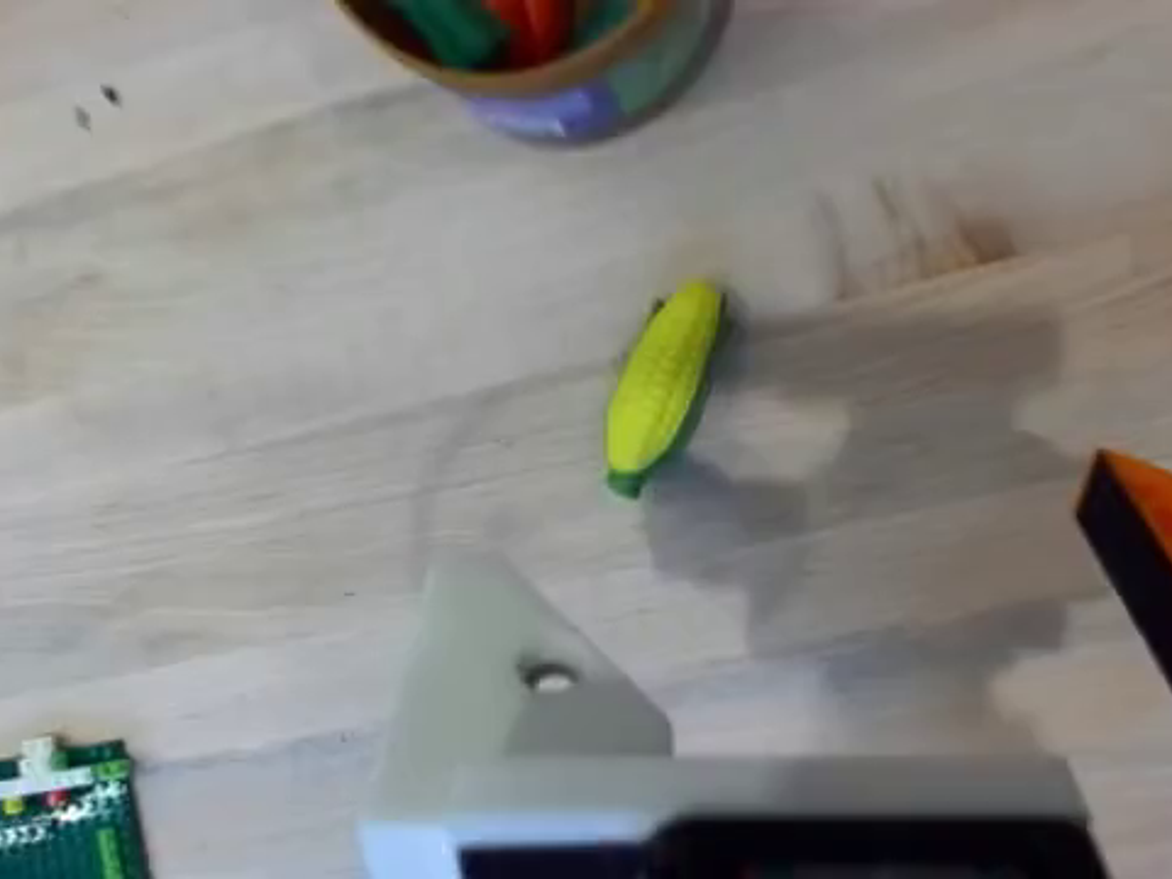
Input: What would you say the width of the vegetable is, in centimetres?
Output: 3.7 centimetres
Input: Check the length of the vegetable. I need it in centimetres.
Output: 9.2 centimetres
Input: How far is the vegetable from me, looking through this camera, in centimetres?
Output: 35.2 centimetres
